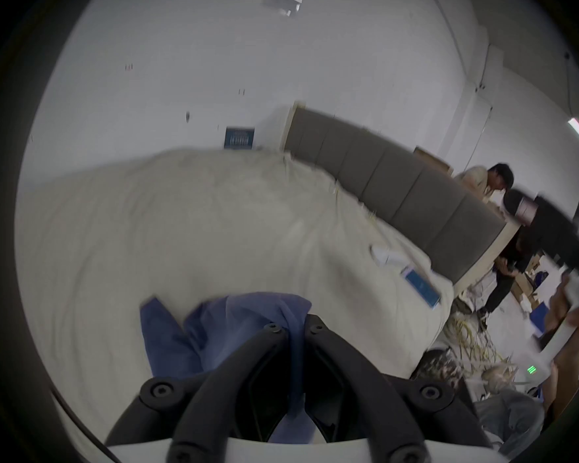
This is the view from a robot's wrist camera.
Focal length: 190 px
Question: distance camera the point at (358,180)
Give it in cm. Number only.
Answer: 70.3

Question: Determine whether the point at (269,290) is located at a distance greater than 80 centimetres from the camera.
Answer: no

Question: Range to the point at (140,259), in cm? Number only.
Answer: 29.9

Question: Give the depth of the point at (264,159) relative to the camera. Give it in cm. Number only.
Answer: 84.2

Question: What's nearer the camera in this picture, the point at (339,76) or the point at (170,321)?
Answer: point at (170,321)

